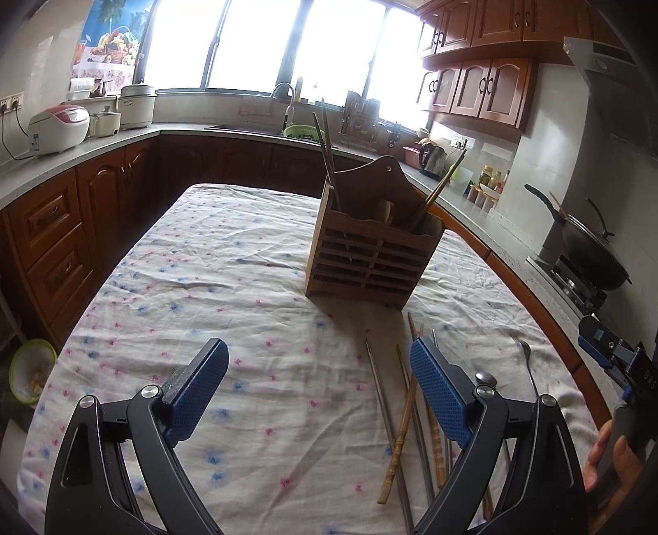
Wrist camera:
depth reading for the spot at pixel [320, 297] (centimetres):
33
3D dist the spot at pixel [230, 80] to the spot at pixel [244, 88] (centimetres):
15
the spot at pixel [341, 140] / the spot at pixel [147, 193] distance (centimetres):
134
the spot at pixel [320, 297] to the spot at pixel [196, 265] straight line (centimetres):
17
nearer to lens (the spot at pixel [230, 80] / the spot at pixel [147, 193]):
spot at pixel [147, 193]
measured depth of the spot at pixel [244, 88] (centimetres):
164
camera range to the spot at pixel [269, 294] (centimetres):
31
